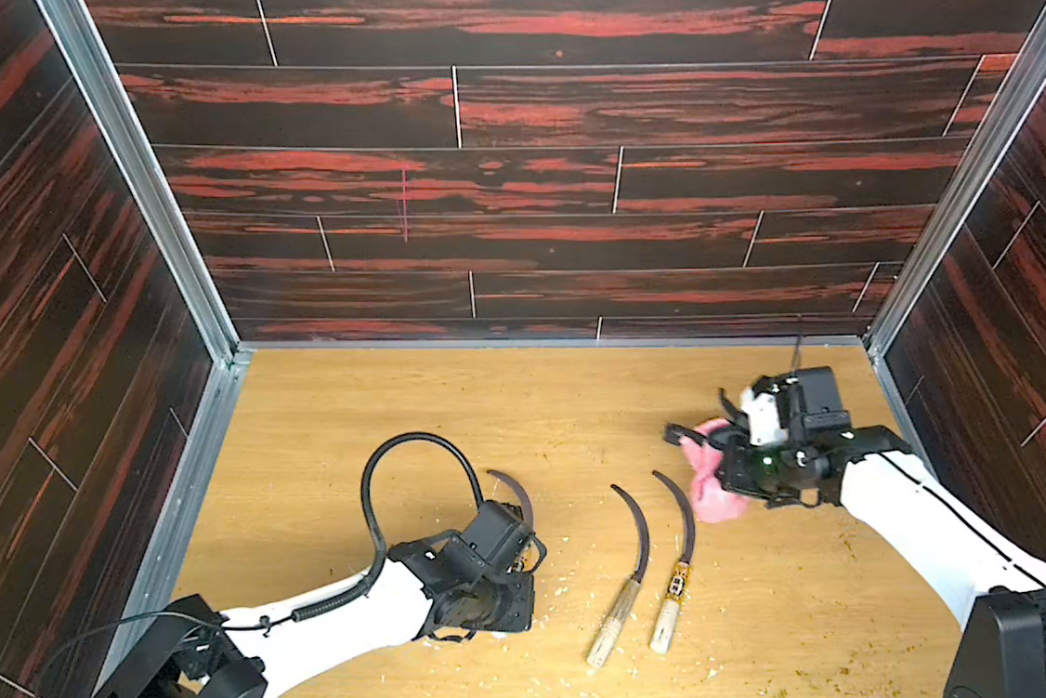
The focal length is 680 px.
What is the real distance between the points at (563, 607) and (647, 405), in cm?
38.3
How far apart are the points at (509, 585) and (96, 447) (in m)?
0.585
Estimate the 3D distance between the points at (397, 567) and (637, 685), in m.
0.413
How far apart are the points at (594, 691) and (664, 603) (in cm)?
14.9
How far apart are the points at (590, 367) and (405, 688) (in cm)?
61.1
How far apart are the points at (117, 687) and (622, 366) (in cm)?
90.7
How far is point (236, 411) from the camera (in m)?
1.138
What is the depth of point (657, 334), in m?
1.263
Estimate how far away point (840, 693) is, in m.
0.849
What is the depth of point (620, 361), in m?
1.208
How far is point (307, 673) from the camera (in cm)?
50.8
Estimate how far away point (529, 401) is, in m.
1.155
